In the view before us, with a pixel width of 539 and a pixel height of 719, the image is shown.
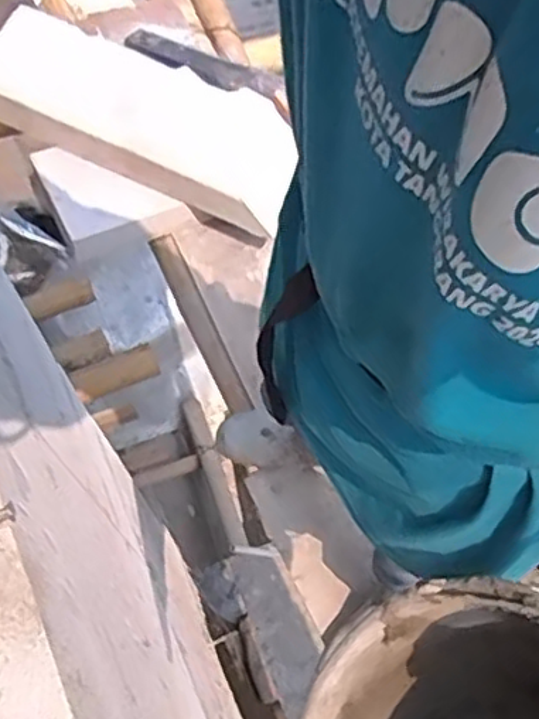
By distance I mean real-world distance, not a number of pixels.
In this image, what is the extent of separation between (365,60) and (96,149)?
48.17 inches

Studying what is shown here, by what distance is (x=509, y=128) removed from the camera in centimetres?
23.8

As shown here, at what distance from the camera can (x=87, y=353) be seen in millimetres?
2507

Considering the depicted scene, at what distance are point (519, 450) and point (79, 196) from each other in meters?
1.200

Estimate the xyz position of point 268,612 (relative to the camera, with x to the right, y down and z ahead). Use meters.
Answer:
(-0.005, 0.940, 2.815)

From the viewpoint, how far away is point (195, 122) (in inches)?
59.69

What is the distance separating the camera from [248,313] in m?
1.478

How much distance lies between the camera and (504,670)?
1.939ft

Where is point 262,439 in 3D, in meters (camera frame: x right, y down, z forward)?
(-0.011, 0.139, 1.309)

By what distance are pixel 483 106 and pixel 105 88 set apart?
53.14 inches

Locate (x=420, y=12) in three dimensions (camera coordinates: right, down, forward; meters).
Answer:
(0.045, -0.100, 0.256)

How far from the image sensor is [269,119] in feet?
5.154

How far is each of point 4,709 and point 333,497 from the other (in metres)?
0.920

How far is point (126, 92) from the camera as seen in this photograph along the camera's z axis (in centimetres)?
151.4

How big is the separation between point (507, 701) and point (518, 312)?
0.397 m

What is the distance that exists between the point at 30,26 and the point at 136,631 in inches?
45.05

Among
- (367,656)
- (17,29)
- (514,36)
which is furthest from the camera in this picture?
(17,29)

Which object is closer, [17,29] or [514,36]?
[514,36]

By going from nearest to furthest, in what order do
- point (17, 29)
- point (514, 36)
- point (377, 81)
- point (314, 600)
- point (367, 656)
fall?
point (514, 36) → point (377, 81) → point (367, 656) → point (314, 600) → point (17, 29)

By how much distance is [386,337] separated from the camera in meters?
0.389

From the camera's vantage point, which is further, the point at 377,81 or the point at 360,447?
the point at 360,447

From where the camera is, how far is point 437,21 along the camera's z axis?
0.819 feet

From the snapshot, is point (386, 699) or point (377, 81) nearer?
point (377, 81)
